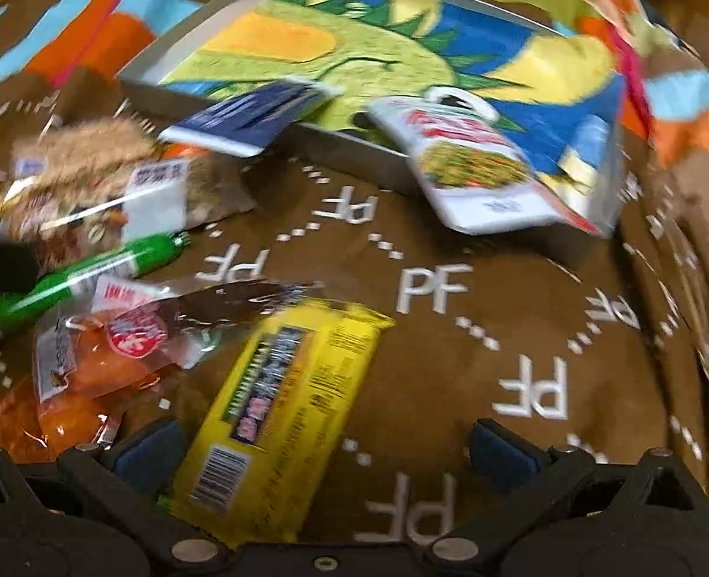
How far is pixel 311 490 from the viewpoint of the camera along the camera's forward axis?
141mm

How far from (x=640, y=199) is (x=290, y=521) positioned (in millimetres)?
282

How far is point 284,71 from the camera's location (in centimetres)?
32.1

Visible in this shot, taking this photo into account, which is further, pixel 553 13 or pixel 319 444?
pixel 553 13

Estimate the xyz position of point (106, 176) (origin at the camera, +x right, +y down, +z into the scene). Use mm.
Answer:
(-137, -64, 214)

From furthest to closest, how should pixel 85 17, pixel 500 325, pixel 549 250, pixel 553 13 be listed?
pixel 553 13
pixel 85 17
pixel 549 250
pixel 500 325

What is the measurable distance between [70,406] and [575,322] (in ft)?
0.715

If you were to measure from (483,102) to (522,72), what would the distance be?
0.247 ft

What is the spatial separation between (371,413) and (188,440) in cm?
7.2

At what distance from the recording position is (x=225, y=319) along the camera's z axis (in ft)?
0.558

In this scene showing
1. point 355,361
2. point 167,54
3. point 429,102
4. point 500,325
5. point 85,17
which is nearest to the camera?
point 355,361

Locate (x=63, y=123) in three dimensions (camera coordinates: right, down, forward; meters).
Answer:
(-0.216, -0.129, 0.265)

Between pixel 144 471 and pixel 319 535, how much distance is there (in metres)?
0.065

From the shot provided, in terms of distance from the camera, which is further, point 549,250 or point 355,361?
point 549,250

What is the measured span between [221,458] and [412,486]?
0.069 metres

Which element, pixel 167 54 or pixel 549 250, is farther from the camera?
pixel 167 54

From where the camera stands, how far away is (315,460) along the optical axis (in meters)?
0.147

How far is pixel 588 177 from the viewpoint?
26.4cm

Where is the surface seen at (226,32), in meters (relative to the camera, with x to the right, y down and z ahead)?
(-0.115, -0.241, 0.353)

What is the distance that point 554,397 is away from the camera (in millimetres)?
169

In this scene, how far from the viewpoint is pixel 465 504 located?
13.7 centimetres

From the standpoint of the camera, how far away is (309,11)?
1.236ft

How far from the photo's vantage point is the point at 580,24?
0.376m
